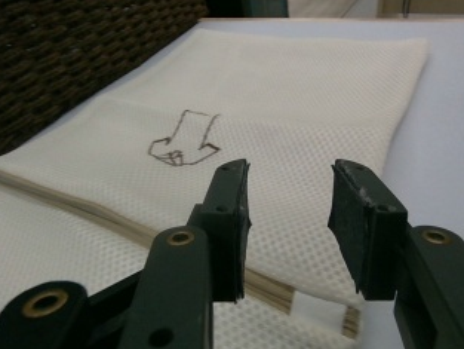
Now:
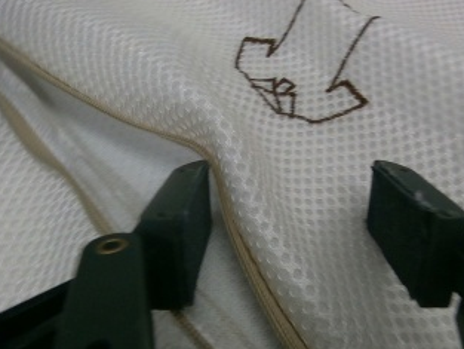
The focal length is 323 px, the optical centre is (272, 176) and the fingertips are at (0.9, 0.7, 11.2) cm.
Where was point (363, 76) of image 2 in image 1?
[216, 139]
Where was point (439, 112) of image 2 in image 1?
[257, 142]
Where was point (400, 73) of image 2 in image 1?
[234, 133]
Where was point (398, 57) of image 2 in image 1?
[231, 127]
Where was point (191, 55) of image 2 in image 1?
[124, 157]
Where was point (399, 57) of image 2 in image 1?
[232, 127]
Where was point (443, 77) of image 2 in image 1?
[258, 129]
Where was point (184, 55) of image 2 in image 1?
[120, 159]
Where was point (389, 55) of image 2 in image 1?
[226, 128]
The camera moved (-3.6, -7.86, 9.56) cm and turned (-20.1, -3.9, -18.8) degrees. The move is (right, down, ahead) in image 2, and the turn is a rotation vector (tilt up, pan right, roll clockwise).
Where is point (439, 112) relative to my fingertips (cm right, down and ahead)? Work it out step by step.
Same point in image 1: (257, 142)
Lens distortion: small
With the camera's turn undone = (257, 142) rotated by (20.1, 3.9, 18.8) degrees = (311, 20)
Shift in x = 311 − 439 = -128 px
Pixels from centre = 311 − 272 = 39 px
Depth = (focal length × move right − pixels from centre × move ahead) ÷ shift = (323 × (-3.6) − 39 × 9.56) ÷ (-128) = (-1162.8 − 372.84) ÷ (-128) = -1535.64 ÷ (-128) = 12.0 cm
Right of the camera = (x − centre x) × depth ÷ focal length = (439 − 272) × 12.0 ÷ 323 = 6.2 cm
Down from the camera = (y − centre y) × depth ÷ focal length = (112 − 176) × 12.0 ÷ 323 = -2.4 cm
Offset = (right, down, depth) − fingertips = (6.2, -2.4, 12.0) − (0.9, 0.7, 11.2) = (5.3, -3.1, 0.8) cm
Between the fingers? no
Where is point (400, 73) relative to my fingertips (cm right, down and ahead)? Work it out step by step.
Same point in image 1: (234, 133)
Lens distortion: small
With the camera's turn undone = (234, 133) rotated by (20.1, 3.9, 18.8) degrees = (291, 1)
Shift in x = 291 − 400 = -109 px
Pixels from centre = 291 − 272 = 19 px
Depth = (focal length × move right − pixels from centre × move ahead) ÷ shift = (323 × (-3.6) − 19 × 9.56) ÷ (-109) = (-1162.8 − 181.64) ÷ (-109) = -1344.44 ÷ (-109) = 12.3 cm
Right of the camera = (x − centre x) × depth ÷ focal length = (400 − 272) × 12.3 ÷ 323 = 4.9 cm
Down from the camera = (y − centre y) × depth ÷ focal length = (73 − 176) × 12.3 ÷ 323 = -3.9 cm
Offset = (right, down, depth) − fingertips = (4.9, -3.9, 12.3) − (0.9, 0.7, 11.2) = (4.0, -4.6, 1.1) cm
Between the fingers? no
